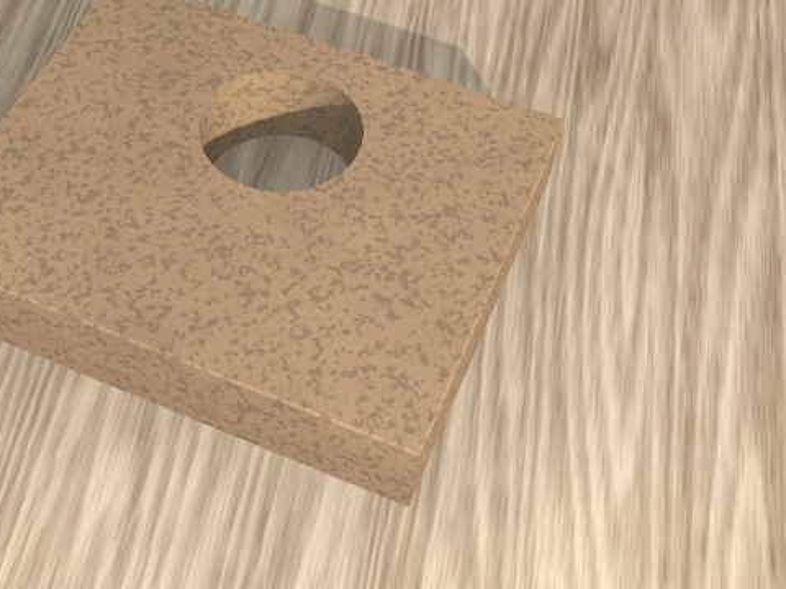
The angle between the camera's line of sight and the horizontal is 54°.
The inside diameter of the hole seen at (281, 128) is 3.8 centimeters.
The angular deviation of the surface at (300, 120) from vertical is 0°.
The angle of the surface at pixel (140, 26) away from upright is 90°.
